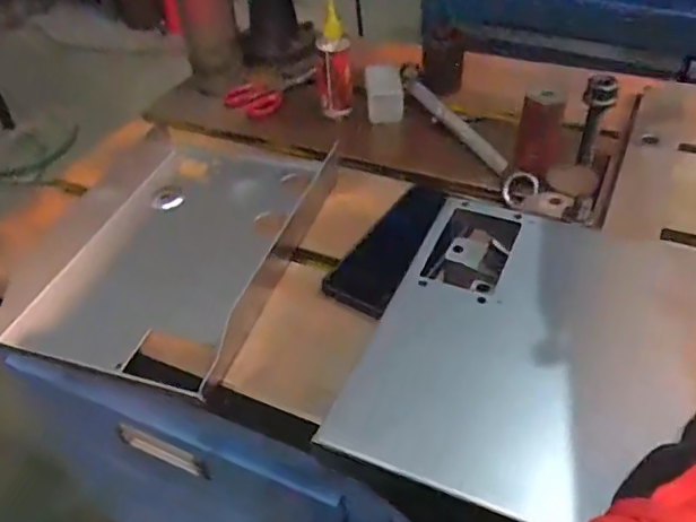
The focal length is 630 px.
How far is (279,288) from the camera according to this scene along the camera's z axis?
562mm

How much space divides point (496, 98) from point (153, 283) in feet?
1.49

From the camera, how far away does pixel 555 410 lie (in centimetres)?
30.9

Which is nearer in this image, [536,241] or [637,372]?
[637,372]

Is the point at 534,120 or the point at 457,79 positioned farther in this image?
the point at 457,79

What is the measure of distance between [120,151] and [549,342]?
54.1 cm

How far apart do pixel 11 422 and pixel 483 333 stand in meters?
1.36

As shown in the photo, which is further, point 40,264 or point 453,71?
point 453,71

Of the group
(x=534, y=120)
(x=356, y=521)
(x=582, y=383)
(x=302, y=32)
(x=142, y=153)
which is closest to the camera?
(x=582, y=383)

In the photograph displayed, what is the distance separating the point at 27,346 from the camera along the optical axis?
1.836 feet

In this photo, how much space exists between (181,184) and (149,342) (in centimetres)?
22.6

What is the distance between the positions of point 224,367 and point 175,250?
0.696 feet

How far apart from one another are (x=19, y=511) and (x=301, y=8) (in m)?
1.21

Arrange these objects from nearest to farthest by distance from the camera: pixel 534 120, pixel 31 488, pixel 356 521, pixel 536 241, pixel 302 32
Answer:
pixel 536 241, pixel 356 521, pixel 534 120, pixel 302 32, pixel 31 488

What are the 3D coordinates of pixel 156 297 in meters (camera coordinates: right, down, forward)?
(-0.196, 0.038, 0.641)

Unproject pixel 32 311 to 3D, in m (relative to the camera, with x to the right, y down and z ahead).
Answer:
(-0.284, 0.045, 0.563)

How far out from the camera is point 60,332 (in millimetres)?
576

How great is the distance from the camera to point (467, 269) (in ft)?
1.57

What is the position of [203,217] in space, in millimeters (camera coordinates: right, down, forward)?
(-158, -48, 687)

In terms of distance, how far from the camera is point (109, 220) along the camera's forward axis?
643mm

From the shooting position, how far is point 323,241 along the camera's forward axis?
620 millimetres

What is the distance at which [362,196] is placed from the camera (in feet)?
2.18

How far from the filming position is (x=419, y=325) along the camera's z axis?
348 millimetres
